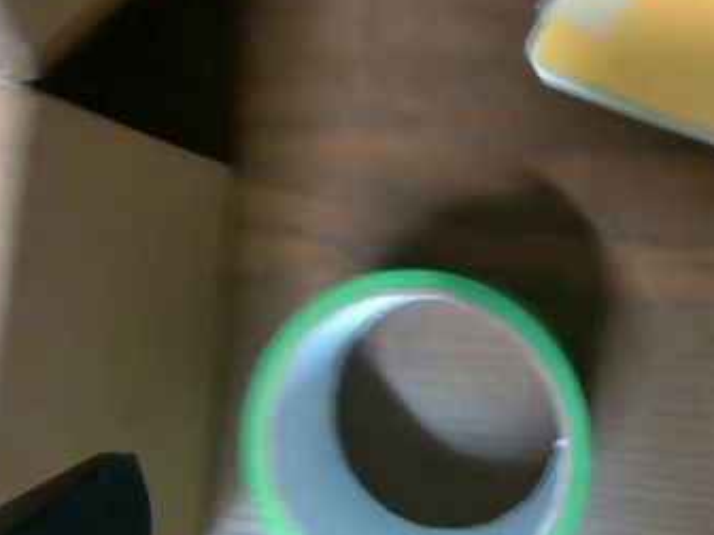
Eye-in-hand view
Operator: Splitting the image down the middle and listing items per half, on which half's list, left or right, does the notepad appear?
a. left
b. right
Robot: b. right
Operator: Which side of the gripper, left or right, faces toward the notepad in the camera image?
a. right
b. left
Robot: a. right
